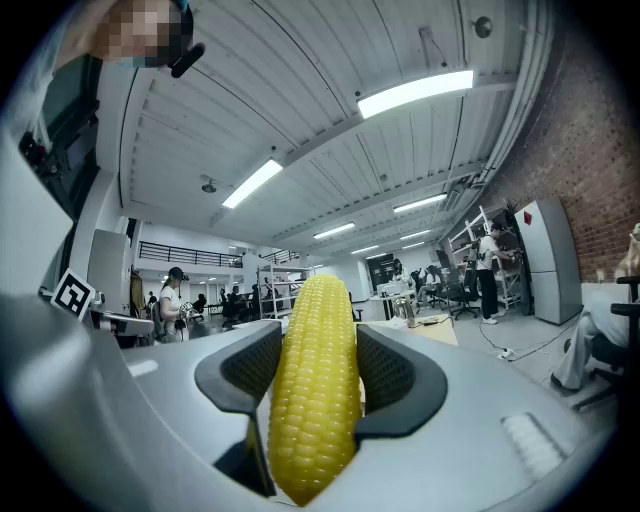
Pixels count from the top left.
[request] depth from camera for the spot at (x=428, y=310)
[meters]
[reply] 3.330 meters.
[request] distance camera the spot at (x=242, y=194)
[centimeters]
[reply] 184.1 centimeters.
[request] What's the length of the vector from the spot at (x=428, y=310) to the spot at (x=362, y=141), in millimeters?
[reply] 4137 millimeters.
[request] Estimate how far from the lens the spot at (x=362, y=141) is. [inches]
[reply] 67.7 inches.
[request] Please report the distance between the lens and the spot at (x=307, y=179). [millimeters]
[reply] 2336 millimeters.
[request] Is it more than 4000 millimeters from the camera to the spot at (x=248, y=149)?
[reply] No.
